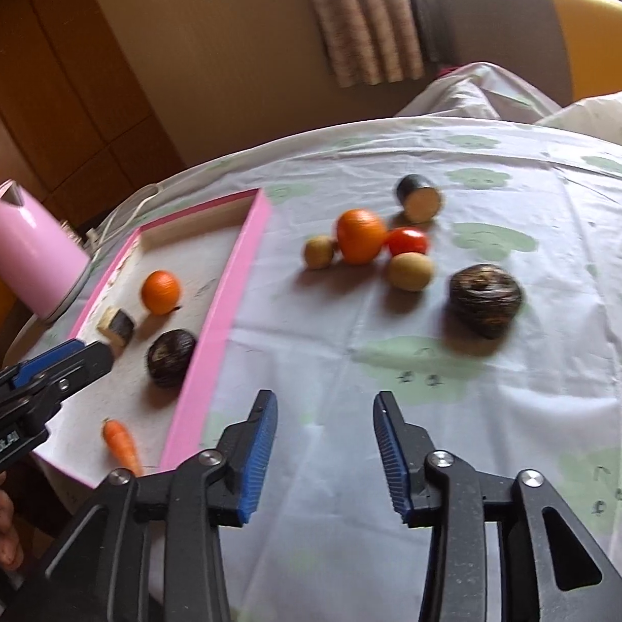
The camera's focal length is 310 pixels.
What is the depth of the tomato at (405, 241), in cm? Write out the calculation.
Real size ≈ 3.0 cm
Edge pixels: (385, 243), (428, 239)
Apparent size = √((428 - 385)² + (243 - 239)²) = 43 px
Distance = focal length · real size / apparent size = 310 · 3.0 / 43 = 21.6 cm
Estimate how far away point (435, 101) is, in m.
0.555
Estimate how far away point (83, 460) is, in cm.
17.8
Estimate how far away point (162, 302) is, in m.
0.237
